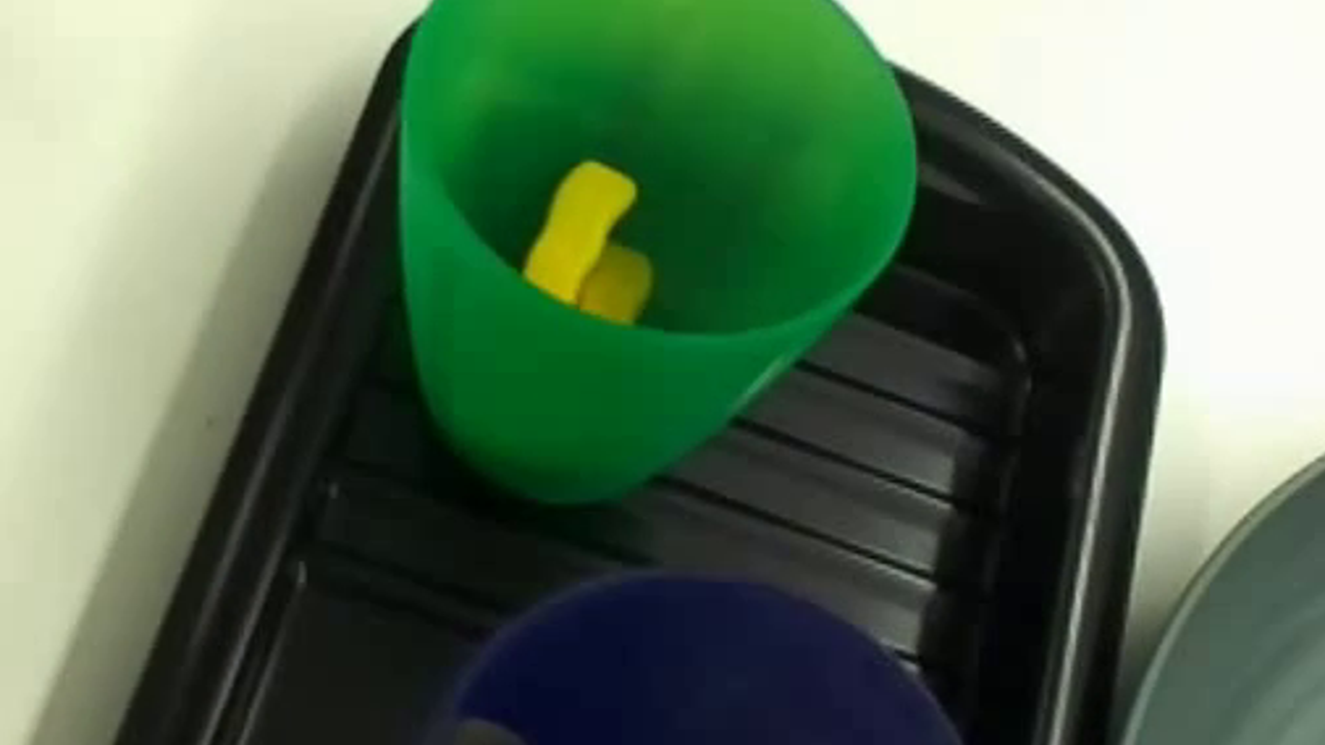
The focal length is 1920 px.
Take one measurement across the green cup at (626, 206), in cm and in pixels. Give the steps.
Actual size ≈ 7.7 cm
Endpoints: (425, 5), (789, 369)
Size in the image = √((789 - 425)² + (369 - 5)²) = 515 px
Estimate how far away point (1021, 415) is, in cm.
37.2
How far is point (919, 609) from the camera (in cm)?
35.1
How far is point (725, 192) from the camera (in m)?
0.329
